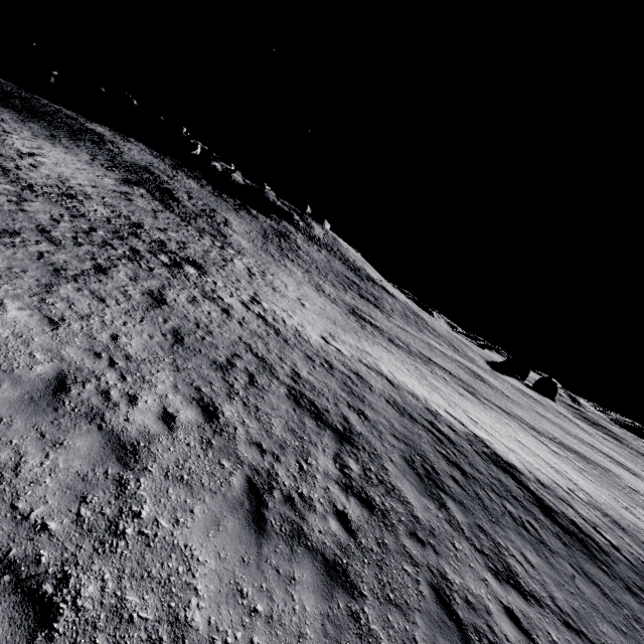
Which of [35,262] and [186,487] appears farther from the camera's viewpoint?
[35,262]

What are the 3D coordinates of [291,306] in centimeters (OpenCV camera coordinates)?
(-217, -110, 2275)

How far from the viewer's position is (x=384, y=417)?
12383 millimetres

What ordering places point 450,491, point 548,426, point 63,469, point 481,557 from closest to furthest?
point 63,469 → point 481,557 → point 450,491 → point 548,426

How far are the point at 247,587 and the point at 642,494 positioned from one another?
35.6 metres

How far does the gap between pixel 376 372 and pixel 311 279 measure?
24995 millimetres

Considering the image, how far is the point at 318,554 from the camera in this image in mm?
5555

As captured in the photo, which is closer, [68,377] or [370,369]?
[68,377]

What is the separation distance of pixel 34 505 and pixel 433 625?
6.43 m

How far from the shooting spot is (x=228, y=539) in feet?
16.3

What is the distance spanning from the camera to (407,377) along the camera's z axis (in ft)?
68.3

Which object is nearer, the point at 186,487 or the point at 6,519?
the point at 6,519

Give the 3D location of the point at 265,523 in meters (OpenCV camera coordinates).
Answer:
(-0.98, 3.47, 5.54)

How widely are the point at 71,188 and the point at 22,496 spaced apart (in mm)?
23713

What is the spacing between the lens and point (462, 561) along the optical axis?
7.36m

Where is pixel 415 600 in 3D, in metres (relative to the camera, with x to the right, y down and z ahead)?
(1.67, 4.99, 5.78)

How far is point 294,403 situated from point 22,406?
618 centimetres

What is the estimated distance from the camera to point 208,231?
107ft

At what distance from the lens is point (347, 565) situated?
5.68 meters

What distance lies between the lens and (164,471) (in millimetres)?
5395

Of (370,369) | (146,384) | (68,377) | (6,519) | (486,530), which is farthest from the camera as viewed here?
(370,369)

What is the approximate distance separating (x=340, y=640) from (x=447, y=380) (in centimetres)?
2597

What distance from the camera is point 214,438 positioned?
6707 millimetres
